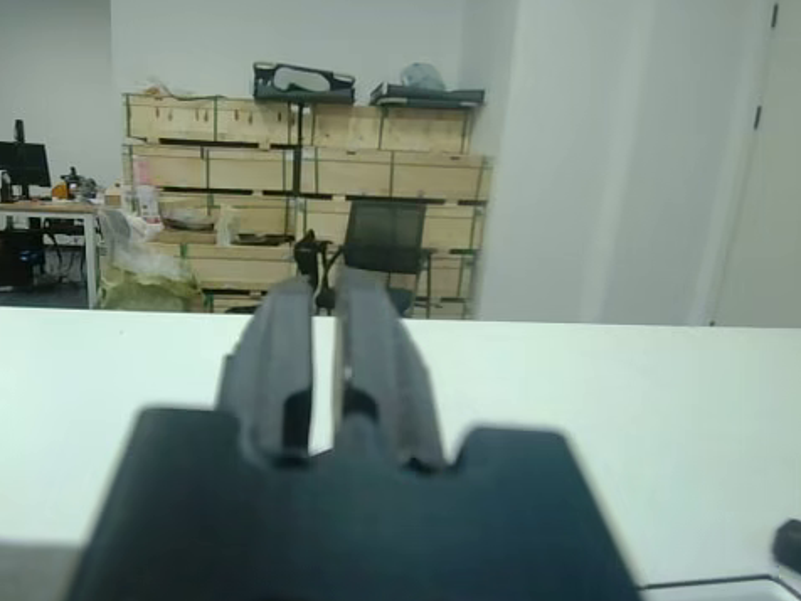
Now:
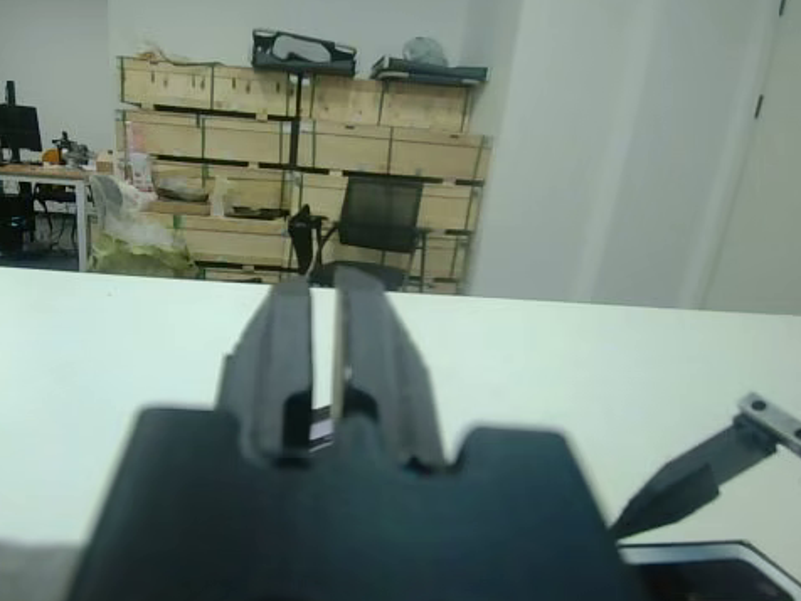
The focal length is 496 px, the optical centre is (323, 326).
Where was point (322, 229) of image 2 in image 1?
[327, 253]
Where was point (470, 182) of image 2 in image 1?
[472, 202]
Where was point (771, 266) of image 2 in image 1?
[781, 276]
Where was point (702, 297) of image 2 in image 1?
[713, 308]
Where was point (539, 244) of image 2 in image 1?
[544, 261]
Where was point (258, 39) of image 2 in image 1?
[259, 72]
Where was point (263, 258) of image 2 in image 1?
[269, 283]
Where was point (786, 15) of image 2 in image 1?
[778, 28]
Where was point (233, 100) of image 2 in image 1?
[236, 131]
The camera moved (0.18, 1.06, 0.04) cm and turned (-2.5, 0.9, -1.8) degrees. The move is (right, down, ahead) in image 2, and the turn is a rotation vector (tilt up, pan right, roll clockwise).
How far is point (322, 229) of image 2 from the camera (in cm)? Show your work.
Same point in image 1: (327, 253)
Lens distortion: small
Without the rotation = (327, 253) rotated by (2.5, -0.9, 1.8) degrees = (322, 231)
Disparity in y = 231 − 229 = 2 px, too small to triangulate
Depth by eye ≈ 275.8 cm
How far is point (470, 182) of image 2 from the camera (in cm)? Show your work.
Same point in image 1: (472, 202)
Lens distortion: small
Without the rotation = (472, 202) rotated by (2.5, -0.9, 1.8) degrees = (469, 184)
Disparity in y = 184 − 182 = 2 px, too small to triangulate
Depth by eye ≈ 279.1 cm
